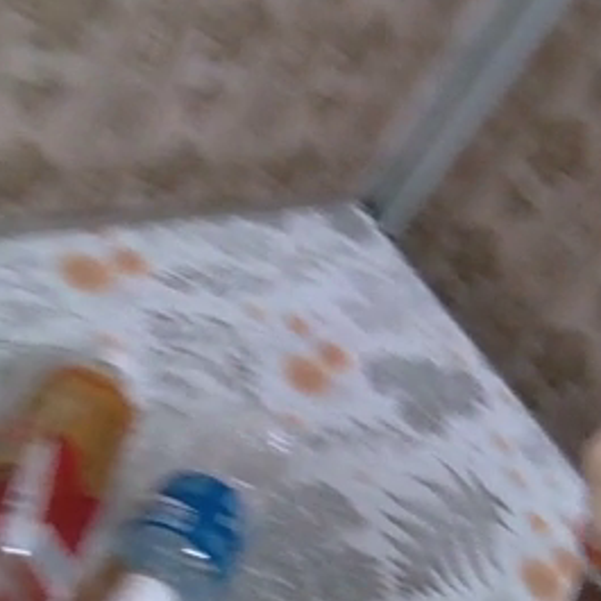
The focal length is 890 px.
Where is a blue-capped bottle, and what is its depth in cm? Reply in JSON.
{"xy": [182, 545], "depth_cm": 46.1}
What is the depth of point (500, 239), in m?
0.88
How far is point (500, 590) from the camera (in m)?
0.64
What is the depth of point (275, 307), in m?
0.72
